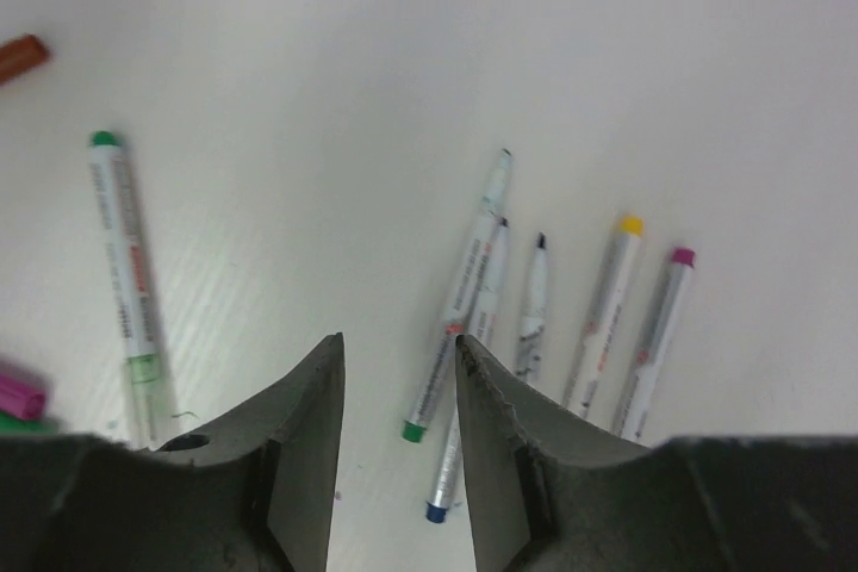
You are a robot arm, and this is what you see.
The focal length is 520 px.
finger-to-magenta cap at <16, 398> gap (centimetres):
16.3
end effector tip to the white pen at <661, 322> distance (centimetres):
13.6
